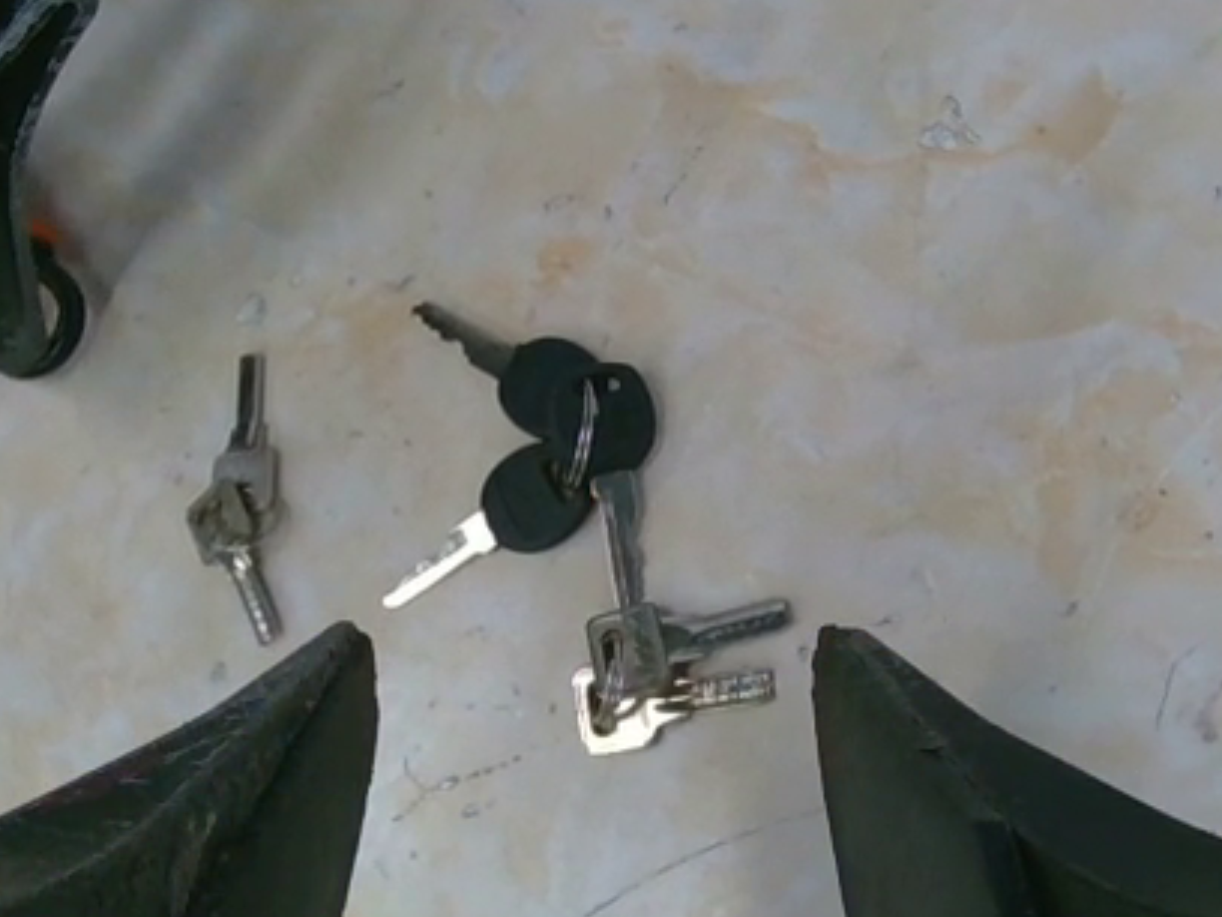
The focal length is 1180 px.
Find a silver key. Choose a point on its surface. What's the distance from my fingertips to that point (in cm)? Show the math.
Where the fingertips would meet: at (602, 652), depth: about 14.9 cm
Silver key: at (627, 633), depth: about 23.8 cm
Ahead = object depth - fingertip depth = 23.8 - 14.9 = 8.9 cm
Right of the fingertips: about 0.3 cm
Down from the fingertips: about 0.8 cm
Total distance = sqrt(ahead^2 + right^2 + down^2) = sqrt(8.9^2 + 0.3^2 + 0.8^2) = 8.9 cm
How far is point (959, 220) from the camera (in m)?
0.239
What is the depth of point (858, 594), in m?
0.230
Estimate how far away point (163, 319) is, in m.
0.304
